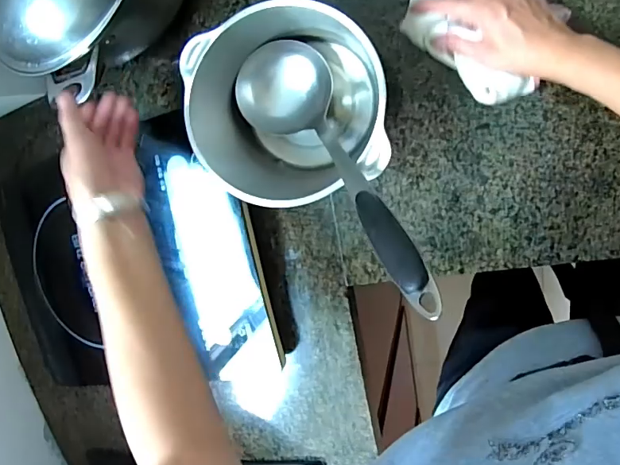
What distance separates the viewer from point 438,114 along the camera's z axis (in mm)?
462

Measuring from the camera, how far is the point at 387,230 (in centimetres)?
32.1

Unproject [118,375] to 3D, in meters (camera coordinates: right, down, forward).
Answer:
(-0.155, 0.107, 0.355)

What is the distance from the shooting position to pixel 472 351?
599 mm

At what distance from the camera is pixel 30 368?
711 millimetres

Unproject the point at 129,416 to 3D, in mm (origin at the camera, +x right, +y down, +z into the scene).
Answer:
(-149, 140, 350)

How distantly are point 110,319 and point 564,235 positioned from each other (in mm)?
438

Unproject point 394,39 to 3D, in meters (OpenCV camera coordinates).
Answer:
(0.078, -0.196, 0.458)

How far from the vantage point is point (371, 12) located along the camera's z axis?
1.494 ft

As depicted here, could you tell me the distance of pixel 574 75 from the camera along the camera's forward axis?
33.3 centimetres

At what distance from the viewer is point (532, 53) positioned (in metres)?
0.35

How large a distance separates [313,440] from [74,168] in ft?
1.45

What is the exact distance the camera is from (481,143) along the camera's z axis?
459 millimetres

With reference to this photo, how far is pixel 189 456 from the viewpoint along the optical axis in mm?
332
